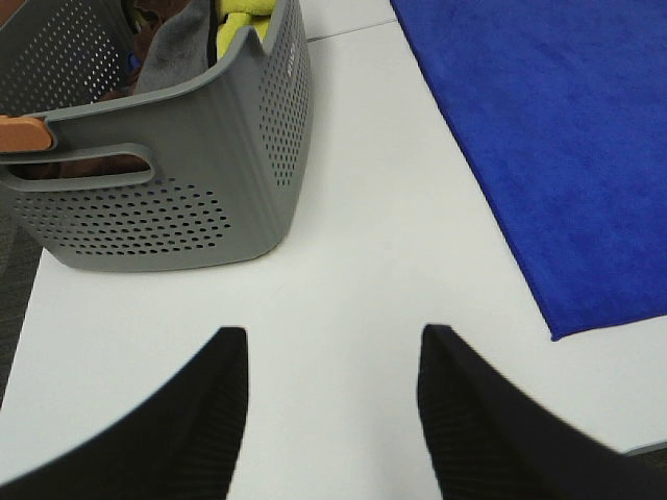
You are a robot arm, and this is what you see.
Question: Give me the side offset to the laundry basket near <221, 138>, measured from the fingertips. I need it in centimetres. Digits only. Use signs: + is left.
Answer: +7.3

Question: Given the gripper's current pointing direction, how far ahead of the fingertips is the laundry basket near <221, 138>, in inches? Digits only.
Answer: 10.1

